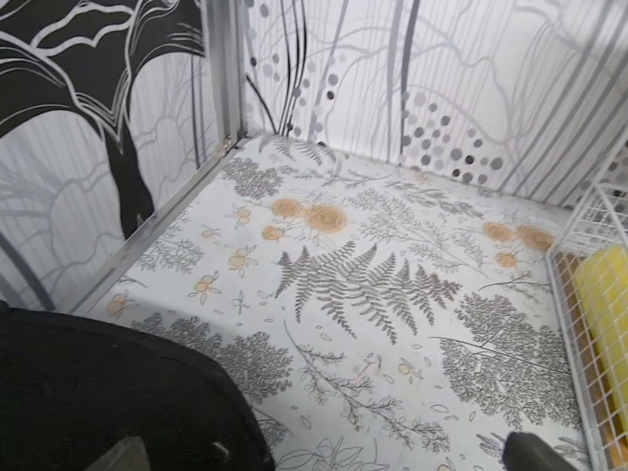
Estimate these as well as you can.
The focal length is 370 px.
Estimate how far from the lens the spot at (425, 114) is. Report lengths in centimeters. About 43.5 centimeters.
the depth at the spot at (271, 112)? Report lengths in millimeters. About 489 millimeters.
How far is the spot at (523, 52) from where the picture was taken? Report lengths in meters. About 0.374 meters.
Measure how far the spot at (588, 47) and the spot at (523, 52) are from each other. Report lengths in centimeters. About 5.7 centimeters.
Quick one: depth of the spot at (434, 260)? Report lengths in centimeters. About 33.9 centimeters.
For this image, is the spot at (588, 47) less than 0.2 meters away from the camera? No.
